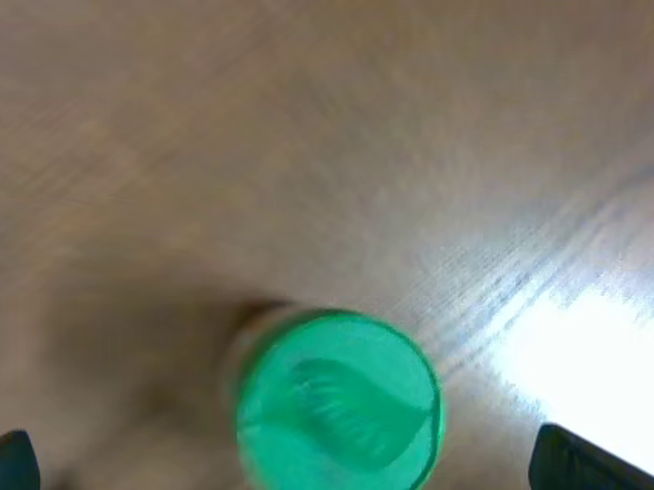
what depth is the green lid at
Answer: I'd say 15.6 cm.
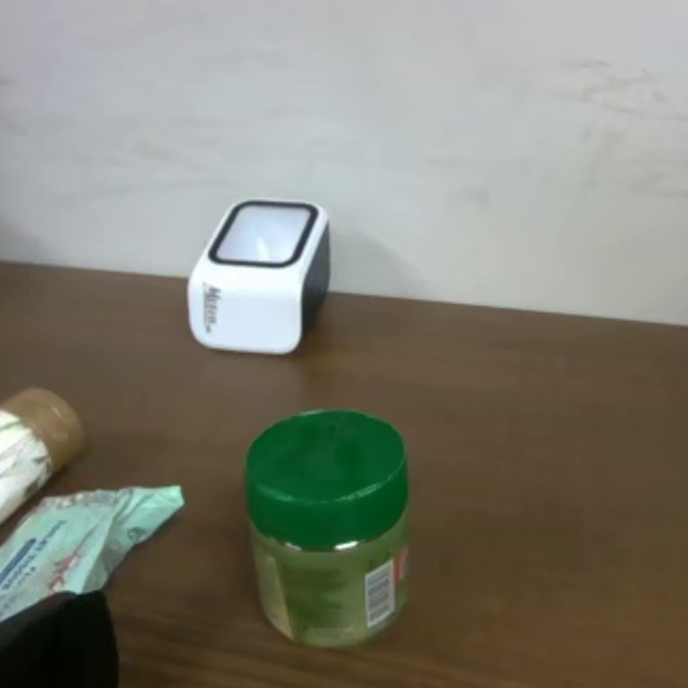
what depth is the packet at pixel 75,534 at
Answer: I'd say 30.3 cm.
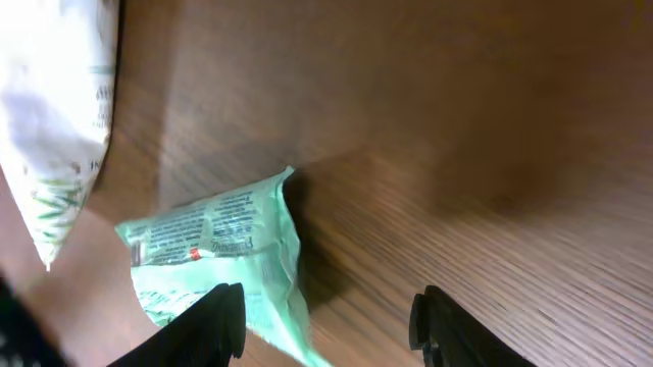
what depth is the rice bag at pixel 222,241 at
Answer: I'd say 13.4 cm.
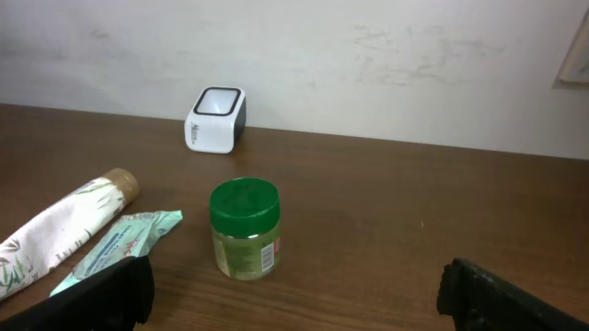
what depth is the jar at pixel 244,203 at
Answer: I'd say 27.4 cm.
